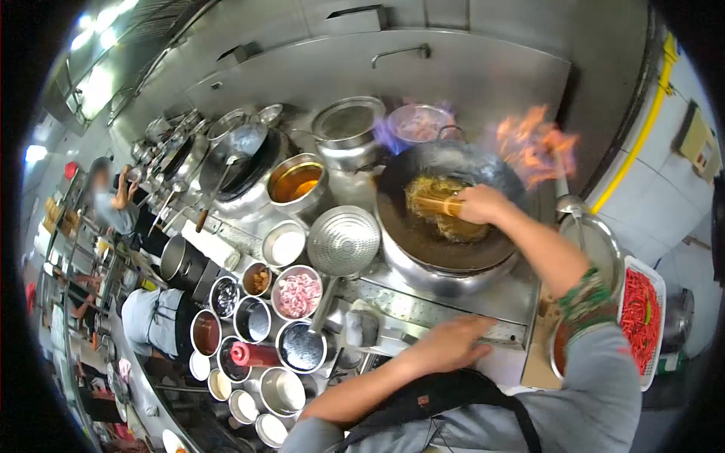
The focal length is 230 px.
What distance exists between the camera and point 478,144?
0.719 metres

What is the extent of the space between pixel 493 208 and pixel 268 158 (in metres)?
0.981

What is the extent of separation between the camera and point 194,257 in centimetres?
116.1

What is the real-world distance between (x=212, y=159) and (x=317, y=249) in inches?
34.33

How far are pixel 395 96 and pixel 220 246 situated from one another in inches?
38.55

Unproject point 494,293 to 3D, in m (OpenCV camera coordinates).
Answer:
(0.373, 0.206, 0.655)

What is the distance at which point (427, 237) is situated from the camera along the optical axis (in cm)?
66.9

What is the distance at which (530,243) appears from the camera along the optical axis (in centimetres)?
33.5

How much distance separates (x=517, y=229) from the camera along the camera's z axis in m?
0.350

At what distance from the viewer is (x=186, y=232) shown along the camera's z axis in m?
0.928

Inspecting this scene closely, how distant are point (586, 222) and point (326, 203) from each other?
2.924ft

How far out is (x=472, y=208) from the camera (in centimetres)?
41.5

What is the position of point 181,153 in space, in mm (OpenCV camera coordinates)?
(-1537, -596, 1259)

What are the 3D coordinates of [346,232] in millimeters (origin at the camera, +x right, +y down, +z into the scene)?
(-103, 11, 773)

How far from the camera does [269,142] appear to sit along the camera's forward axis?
982 millimetres

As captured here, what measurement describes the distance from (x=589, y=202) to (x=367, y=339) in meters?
0.823

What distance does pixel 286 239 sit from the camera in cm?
85.1
